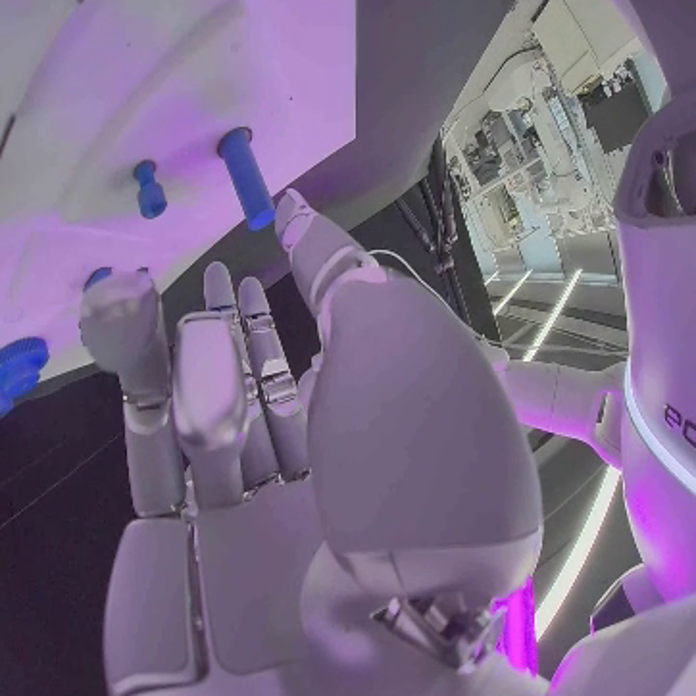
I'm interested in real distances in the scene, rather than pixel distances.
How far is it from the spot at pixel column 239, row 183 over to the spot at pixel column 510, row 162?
377.2 centimetres
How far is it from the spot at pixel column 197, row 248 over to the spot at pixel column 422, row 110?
26.3 centimetres
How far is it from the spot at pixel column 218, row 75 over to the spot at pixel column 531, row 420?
51.3 centimetres
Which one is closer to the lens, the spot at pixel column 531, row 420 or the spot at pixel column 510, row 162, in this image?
the spot at pixel column 531, row 420
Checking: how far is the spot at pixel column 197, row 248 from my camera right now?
20.8 centimetres
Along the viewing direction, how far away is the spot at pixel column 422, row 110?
23.0 centimetres
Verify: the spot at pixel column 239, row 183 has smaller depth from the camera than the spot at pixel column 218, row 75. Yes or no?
no
